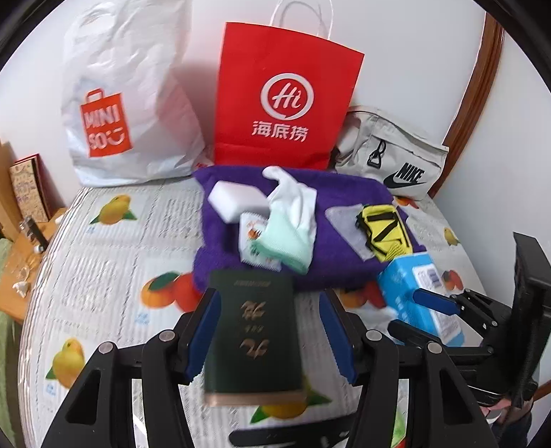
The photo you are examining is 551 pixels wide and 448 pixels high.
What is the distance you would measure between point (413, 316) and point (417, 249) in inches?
5.52

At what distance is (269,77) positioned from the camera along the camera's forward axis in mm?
285

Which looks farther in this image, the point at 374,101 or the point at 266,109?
the point at 374,101

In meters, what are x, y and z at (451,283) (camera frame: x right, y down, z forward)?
(0.360, 0.114, 0.326)

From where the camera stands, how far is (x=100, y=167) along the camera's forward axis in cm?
26.1

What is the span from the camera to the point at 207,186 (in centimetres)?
31.3

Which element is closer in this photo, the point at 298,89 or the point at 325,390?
the point at 325,390

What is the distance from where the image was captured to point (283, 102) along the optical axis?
12.58 inches

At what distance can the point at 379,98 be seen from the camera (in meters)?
0.442

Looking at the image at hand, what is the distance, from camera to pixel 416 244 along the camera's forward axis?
0.321m

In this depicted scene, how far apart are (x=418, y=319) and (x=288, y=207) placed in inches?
8.64

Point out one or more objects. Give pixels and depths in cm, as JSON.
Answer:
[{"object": "white sponge", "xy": [235, 197], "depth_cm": 26.3}, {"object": "grey Nike bag", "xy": [398, 157], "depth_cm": 40.7}, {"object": "yellow pouch", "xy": [384, 232], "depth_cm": 32.7}, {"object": "purple towel", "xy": [345, 204], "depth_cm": 39.7}, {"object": "blurred blue box", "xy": [409, 286], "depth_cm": 22.8}, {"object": "white plastic shopping bag", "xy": [131, 97], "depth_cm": 19.5}]

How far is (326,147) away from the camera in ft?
1.287

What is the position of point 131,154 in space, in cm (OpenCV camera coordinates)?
(-20.6, -10.4, 25.5)

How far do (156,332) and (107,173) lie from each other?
0.268 metres

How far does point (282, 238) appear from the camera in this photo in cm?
24.9

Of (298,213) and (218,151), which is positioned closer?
(298,213)

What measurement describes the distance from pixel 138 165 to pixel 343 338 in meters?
0.339
